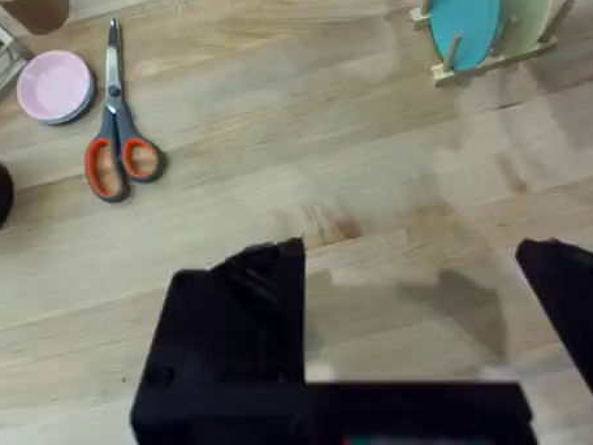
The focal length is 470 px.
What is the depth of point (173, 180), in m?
0.48
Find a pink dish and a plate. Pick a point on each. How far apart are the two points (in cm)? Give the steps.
Pink dish: at (55, 78), depth ≈ 50.9 cm
Plate: at (466, 3), depth ≈ 42.3 cm
Gap across the image ≈ 41.4 cm
Depth gap = 50.9 - 42.3 = 8.6 cm
Distance = sqrt(gap across the image^2 + depth gap^2) = sqrt(41.4^2 + 8.6^2) = 42.3 cm
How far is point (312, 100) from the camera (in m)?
0.49
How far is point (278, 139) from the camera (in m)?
0.48
